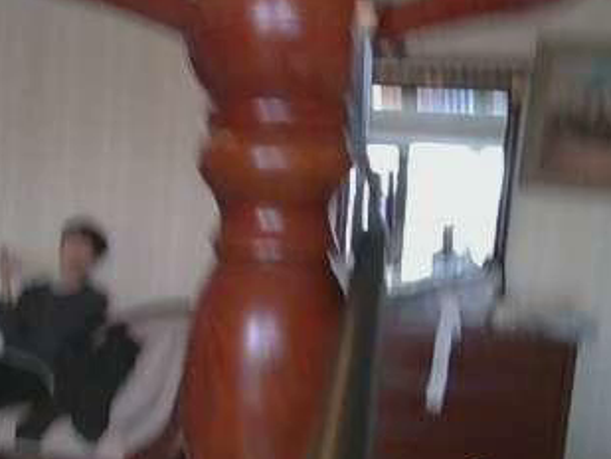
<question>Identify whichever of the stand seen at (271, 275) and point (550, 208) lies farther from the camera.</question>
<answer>Point (550, 208)</answer>
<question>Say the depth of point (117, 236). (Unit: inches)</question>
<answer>139.0 in</answer>
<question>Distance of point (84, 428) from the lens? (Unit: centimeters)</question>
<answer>279.0 cm</answer>
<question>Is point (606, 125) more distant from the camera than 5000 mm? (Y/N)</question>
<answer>N</answer>
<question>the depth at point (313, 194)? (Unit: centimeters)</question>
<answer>34.4 cm</answer>
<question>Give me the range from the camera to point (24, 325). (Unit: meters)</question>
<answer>3.228 m</answer>
